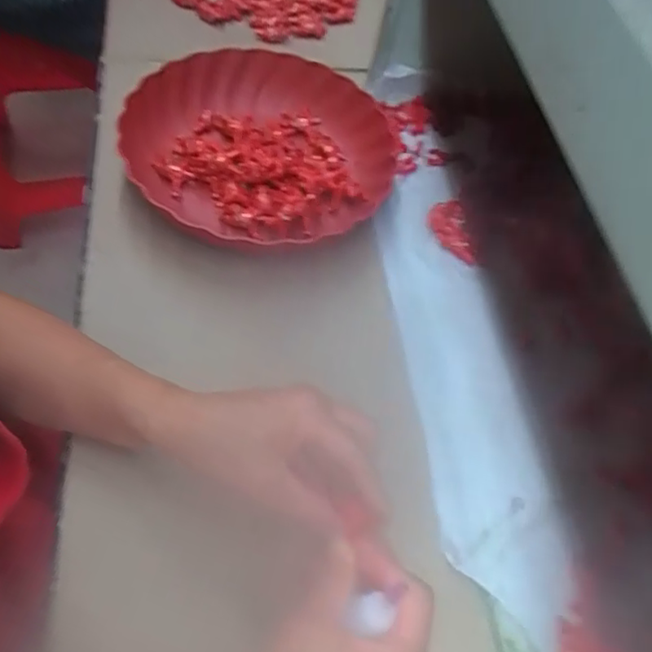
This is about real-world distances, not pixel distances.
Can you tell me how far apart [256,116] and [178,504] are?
0.383 meters

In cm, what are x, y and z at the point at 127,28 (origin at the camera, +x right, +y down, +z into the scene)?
(-21.5, -32.3, 65.3)

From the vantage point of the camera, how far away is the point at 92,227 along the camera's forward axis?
507 mm

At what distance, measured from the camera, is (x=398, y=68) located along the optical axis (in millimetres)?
583

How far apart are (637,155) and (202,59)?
1.453ft

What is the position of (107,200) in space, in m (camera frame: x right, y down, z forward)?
(-0.185, -0.106, 0.512)

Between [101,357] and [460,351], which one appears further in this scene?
[460,351]

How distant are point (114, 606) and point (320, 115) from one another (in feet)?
1.490

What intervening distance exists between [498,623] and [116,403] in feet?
0.891

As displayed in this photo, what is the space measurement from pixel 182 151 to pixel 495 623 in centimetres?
45.1

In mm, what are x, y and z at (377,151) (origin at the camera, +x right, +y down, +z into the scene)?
(48, -163, 563)

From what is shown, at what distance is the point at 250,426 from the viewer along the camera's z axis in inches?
12.66

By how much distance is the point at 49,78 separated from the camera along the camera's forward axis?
1.160m

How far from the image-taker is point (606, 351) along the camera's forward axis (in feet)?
1.609

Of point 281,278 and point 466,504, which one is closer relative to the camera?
point 466,504

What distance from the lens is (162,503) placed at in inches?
15.04

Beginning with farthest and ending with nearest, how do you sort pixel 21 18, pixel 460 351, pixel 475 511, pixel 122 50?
pixel 21 18, pixel 122 50, pixel 460 351, pixel 475 511

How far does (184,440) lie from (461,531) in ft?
0.671

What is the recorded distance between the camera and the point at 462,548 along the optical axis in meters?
0.406

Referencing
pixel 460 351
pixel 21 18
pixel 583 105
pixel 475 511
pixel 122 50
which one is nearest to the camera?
pixel 583 105

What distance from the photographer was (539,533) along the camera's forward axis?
1.358 feet

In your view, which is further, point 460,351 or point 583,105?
point 460,351

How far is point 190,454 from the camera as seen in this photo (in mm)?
328
